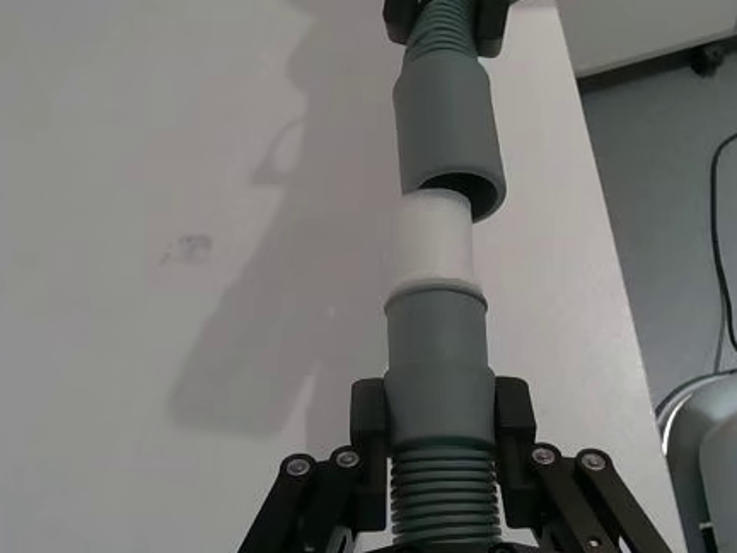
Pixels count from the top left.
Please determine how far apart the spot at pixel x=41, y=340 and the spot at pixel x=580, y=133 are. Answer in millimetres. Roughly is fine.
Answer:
271
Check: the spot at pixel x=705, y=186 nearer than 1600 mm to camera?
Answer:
Yes.
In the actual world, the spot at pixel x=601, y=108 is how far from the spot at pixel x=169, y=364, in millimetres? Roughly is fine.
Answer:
1262
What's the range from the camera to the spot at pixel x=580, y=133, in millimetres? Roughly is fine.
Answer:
320
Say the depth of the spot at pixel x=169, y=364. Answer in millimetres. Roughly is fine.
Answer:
300
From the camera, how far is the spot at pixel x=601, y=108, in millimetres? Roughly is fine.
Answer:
1363
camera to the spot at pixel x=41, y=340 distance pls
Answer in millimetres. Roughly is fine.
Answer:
319
